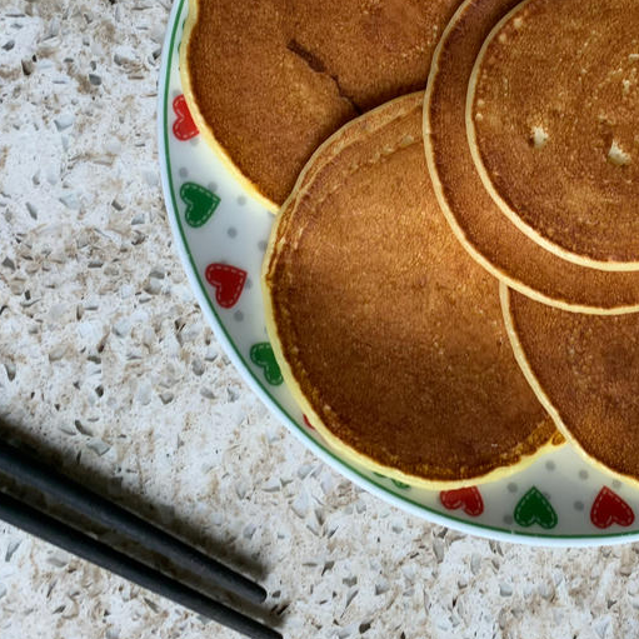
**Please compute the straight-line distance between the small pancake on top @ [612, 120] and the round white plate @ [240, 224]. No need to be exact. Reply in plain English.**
Looks like 11 cm.

